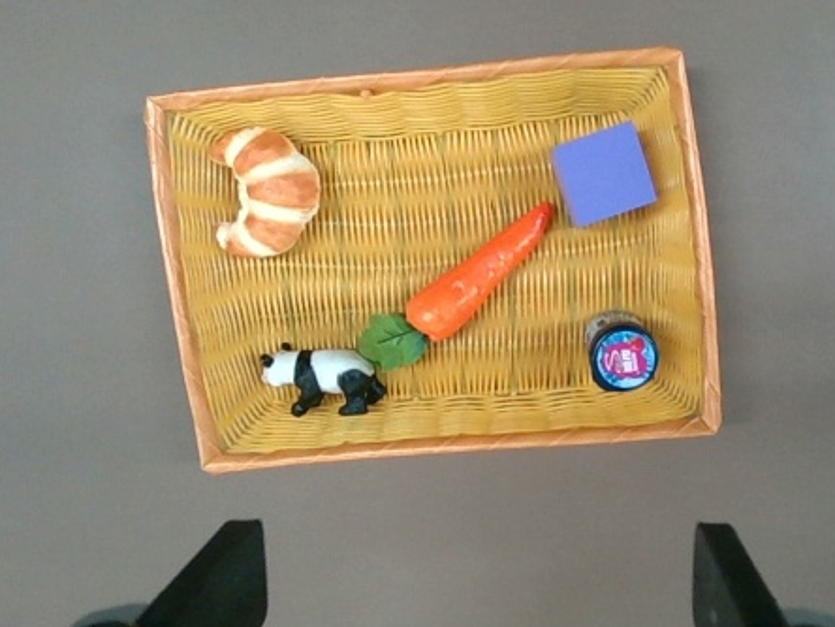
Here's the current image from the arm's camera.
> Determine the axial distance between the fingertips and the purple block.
37 cm
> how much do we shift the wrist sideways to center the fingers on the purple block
6 cm right
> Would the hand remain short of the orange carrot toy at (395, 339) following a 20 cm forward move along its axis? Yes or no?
Yes
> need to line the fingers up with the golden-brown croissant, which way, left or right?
Left
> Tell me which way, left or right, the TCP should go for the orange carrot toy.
Left
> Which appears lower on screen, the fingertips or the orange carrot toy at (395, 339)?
The fingertips
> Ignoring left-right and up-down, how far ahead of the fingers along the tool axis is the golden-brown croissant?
39 cm
